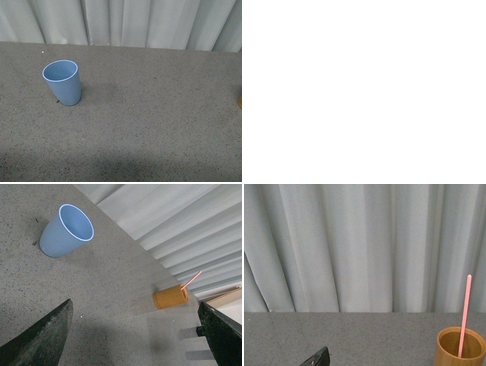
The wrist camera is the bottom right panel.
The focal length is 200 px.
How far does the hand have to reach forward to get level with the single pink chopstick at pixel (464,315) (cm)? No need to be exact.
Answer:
About 23 centimetres
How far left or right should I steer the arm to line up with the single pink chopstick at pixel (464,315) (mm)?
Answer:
Right by 118 millimetres
